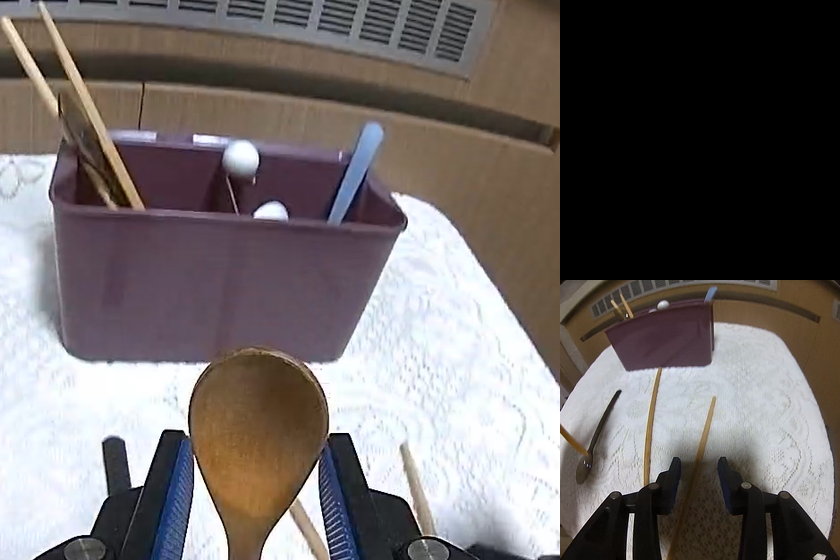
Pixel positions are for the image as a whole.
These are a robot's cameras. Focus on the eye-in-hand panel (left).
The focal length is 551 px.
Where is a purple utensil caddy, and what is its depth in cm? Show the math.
Location: (225, 269)
Endpoints: (55, 249), (396, 242)
Size in pixels = √((396 - 55)² + (249 - 242)²) = 341 px
Physical size ≈ 17.8 cm
Distance = focal length × physical size / size in pixels = 551 × 17.8 / 341 = 28.8 cm
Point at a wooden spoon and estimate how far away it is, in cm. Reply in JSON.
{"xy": [256, 457], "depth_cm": 11.8}
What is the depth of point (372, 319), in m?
0.39
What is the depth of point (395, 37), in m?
0.42
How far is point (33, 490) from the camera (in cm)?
24.3
